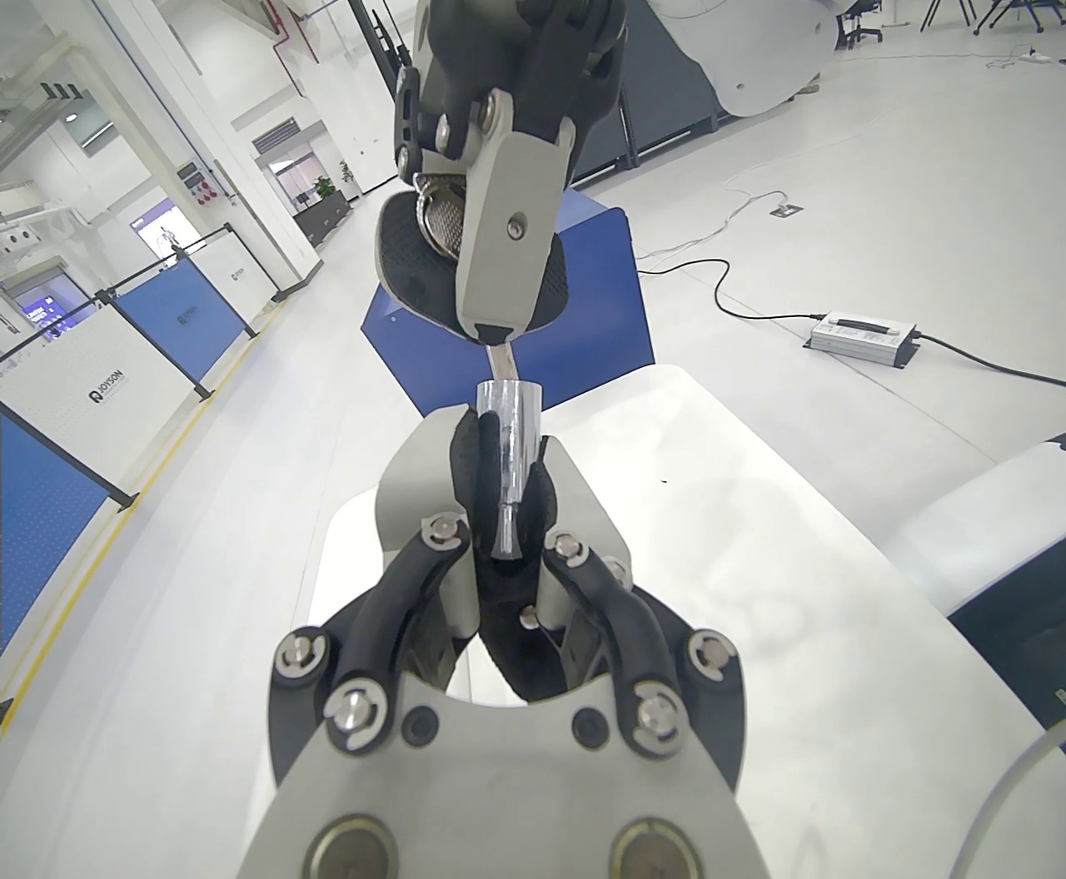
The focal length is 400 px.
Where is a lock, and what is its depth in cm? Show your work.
Location: (511, 420)
Opposite edges: (509, 378), (509, 559)
Apparent span = 559 − 378 = 181 px
True span ≈ 5.0 cm
Depth = focal length × true span / apparent span = 400 × 5.0 / 181 = 11.0 cm
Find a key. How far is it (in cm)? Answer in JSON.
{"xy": [501, 360], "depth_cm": 11.7}
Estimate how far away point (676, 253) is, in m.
2.216
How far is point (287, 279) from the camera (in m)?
5.455
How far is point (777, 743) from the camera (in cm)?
26.2
